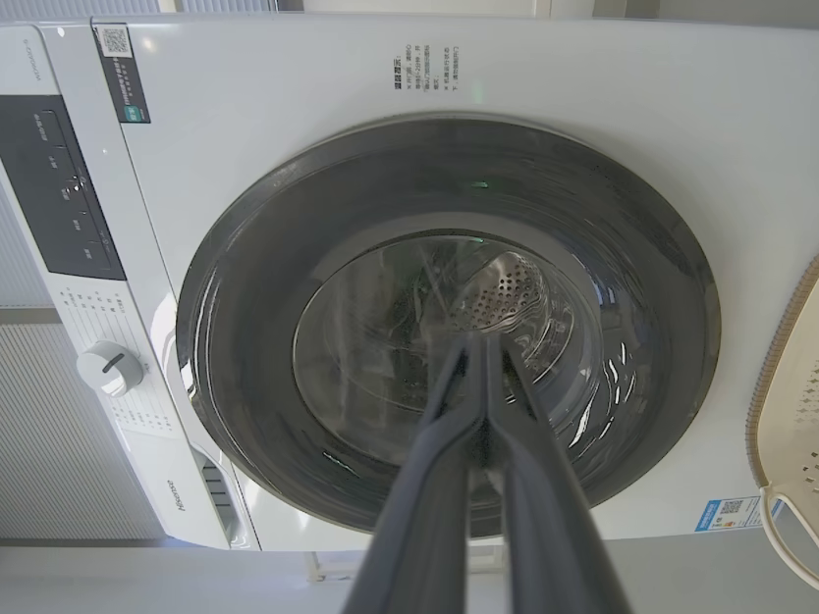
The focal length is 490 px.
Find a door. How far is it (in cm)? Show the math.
Position in the image: (254, 257)
Edges: (178, 349), (715, 286)
Apparent size = sqrt((715 - 178)**2 + (349 - 286)**2) = 541 px
True size ~ 42.5 cm
Distance from the camera = focal length * true size / apparent size = 490 * 42.5 / 541 = 38.5 cm
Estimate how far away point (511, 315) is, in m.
0.489
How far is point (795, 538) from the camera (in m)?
0.431
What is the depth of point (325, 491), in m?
0.489
